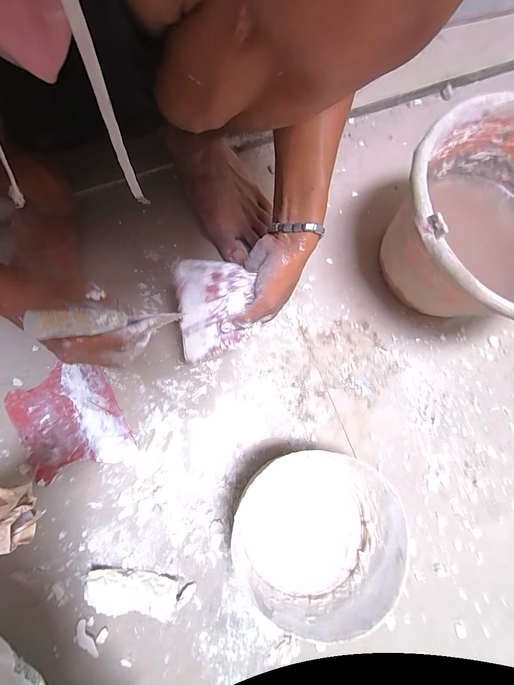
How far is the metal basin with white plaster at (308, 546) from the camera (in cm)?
36.5
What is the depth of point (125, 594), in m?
0.36
